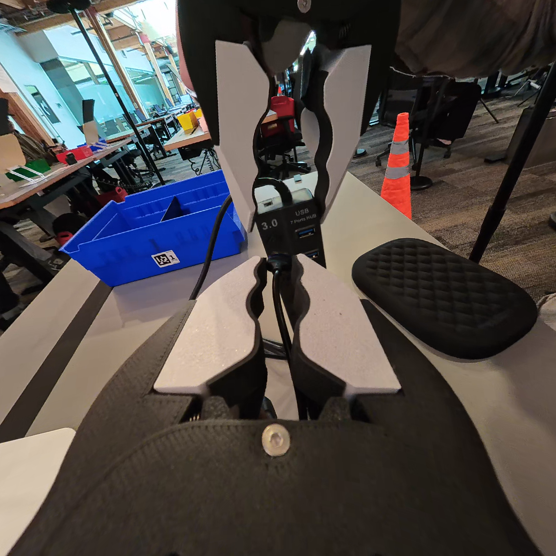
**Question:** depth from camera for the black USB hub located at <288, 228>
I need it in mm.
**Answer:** 169 millimeters

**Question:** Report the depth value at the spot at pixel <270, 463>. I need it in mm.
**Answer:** 46 millimeters

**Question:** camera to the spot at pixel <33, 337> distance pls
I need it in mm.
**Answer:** 394 millimeters

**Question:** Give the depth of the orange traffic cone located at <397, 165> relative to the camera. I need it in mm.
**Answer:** 1217 millimeters

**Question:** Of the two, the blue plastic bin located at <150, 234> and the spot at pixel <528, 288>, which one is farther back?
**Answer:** The spot at pixel <528, 288>

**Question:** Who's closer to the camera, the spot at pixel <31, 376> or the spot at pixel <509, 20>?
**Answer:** The spot at pixel <509, 20>

